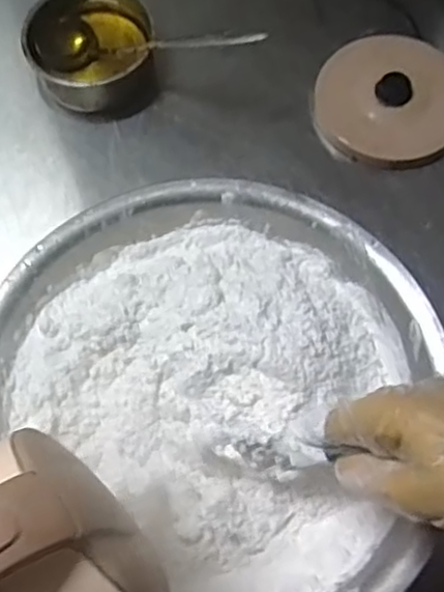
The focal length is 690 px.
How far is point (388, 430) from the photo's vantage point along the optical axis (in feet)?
1.345

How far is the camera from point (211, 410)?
0.538 meters

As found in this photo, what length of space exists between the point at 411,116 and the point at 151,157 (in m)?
0.269

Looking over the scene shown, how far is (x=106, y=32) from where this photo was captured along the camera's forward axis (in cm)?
75.3

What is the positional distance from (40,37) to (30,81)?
1.85 inches

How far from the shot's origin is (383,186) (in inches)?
27.98

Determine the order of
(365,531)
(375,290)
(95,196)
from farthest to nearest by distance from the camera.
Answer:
1. (95,196)
2. (375,290)
3. (365,531)

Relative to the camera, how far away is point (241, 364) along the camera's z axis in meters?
0.521

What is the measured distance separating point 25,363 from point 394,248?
38.0cm

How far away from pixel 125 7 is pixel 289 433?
0.482 metres

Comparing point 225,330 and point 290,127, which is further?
point 290,127

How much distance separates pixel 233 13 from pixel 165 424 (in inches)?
20.24

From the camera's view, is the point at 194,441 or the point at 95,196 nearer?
the point at 194,441

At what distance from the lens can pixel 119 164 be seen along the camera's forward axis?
710mm

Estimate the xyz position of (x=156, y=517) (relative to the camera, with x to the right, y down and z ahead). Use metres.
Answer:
(-0.050, 0.168, 0.519)

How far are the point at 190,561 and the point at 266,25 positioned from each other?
59.5 centimetres

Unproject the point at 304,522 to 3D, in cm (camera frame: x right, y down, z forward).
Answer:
(6.3, 17.2, 52.9)

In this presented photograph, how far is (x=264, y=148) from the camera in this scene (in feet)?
2.381

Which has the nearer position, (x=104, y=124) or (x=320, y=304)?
(x=320, y=304)

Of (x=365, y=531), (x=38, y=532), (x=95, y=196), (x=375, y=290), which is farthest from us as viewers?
(x=95, y=196)

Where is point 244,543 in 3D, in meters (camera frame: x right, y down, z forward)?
(0.017, 0.187, 0.520)

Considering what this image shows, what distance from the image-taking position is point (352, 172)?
71.8 centimetres

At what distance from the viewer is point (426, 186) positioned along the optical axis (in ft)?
2.295
